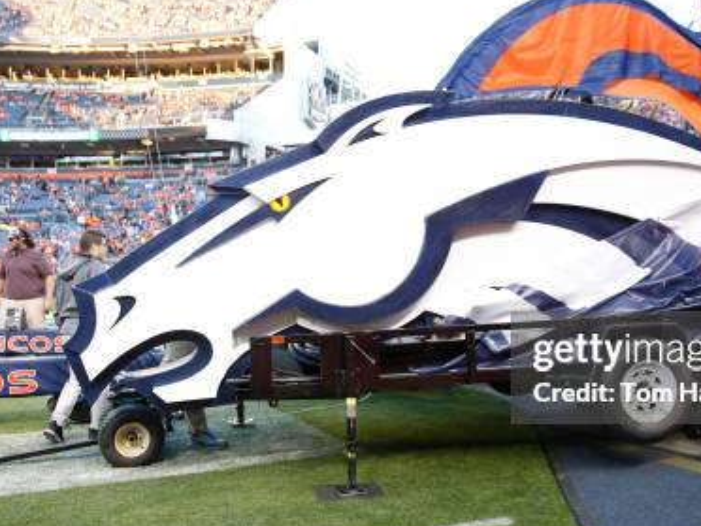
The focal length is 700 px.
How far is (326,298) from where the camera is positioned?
555cm

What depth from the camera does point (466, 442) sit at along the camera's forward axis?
6.31 metres

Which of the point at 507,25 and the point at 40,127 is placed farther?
the point at 40,127

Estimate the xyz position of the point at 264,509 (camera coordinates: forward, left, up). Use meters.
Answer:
(4.68, 0.55, -1.60)

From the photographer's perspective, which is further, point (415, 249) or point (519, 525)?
point (415, 249)

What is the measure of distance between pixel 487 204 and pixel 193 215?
2428 millimetres

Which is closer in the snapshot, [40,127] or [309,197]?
[309,197]

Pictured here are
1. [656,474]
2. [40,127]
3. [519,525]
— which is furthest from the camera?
[40,127]

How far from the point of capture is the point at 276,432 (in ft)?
23.2

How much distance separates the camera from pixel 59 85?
179ft

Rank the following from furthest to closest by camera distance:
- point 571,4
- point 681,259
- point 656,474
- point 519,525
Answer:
1. point 571,4
2. point 681,259
3. point 656,474
4. point 519,525

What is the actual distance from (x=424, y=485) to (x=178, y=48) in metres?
54.1

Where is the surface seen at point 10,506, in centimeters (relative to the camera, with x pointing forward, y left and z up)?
(501, 228, -164)

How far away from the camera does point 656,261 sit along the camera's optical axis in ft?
19.4

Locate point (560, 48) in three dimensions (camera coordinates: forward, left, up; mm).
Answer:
(7052, -2178, 2224)

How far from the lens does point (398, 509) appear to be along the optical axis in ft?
14.9

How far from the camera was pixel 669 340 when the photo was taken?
5508 millimetres

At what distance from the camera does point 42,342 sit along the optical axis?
7.70 m

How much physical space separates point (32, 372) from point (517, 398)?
428 cm

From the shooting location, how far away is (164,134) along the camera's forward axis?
49.6 meters

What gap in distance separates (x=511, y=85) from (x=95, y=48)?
52.9m

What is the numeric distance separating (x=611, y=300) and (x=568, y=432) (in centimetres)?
142

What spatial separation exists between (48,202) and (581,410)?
4585cm
